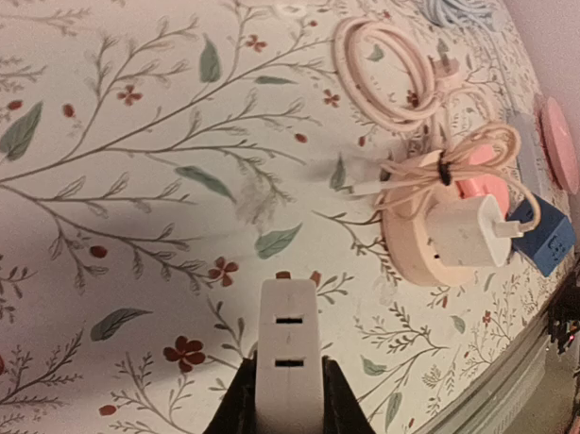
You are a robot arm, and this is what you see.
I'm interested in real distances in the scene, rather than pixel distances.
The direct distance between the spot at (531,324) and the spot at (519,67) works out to 0.456 meters.
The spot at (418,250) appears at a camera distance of 0.189 meters.
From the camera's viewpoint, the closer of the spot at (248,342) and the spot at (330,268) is the spot at (248,342).
